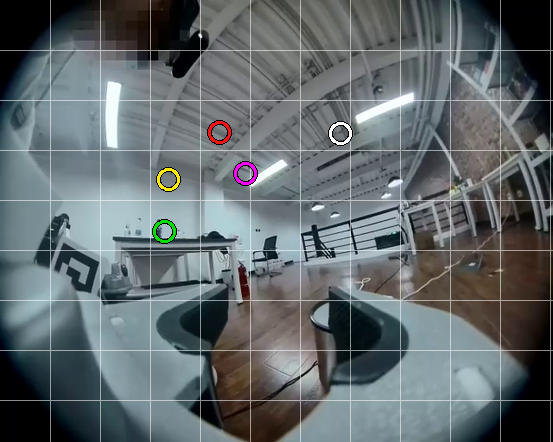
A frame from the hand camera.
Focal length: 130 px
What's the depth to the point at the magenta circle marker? 375 cm
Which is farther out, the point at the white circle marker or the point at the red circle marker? the point at the white circle marker
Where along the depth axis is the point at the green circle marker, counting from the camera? 223 cm
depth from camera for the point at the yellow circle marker 244 cm
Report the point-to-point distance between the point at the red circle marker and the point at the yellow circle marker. 162 cm
